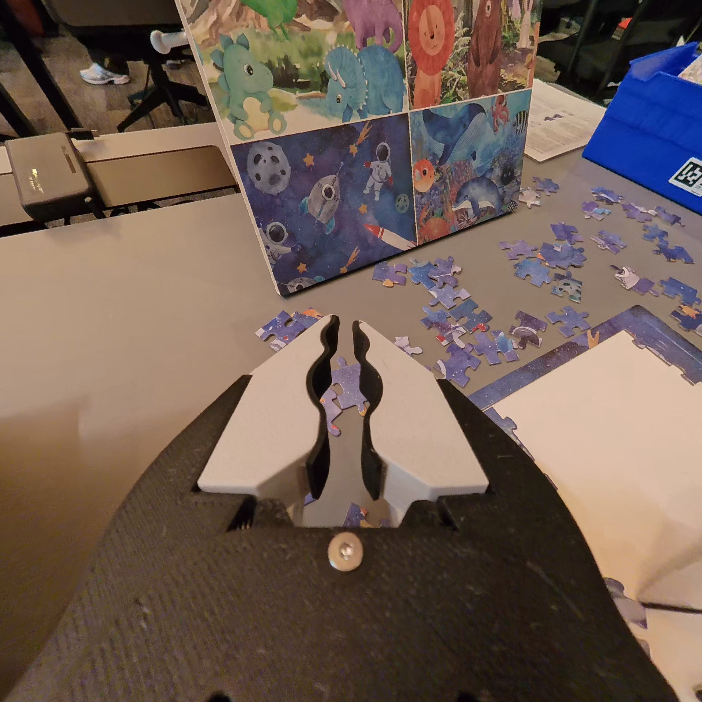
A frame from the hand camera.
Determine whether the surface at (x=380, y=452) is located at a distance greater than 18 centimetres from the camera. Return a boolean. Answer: False
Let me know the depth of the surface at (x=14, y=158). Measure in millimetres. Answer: Roughly 300 millimetres.
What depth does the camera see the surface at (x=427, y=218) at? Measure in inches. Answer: Roughly 11.6 inches.
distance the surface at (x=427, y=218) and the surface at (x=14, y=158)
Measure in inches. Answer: Roughly 16.7 inches.
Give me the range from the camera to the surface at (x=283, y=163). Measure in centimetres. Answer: Roughly 21.5 centimetres.
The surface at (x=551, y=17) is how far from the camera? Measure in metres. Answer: Roughly 1.855 metres.
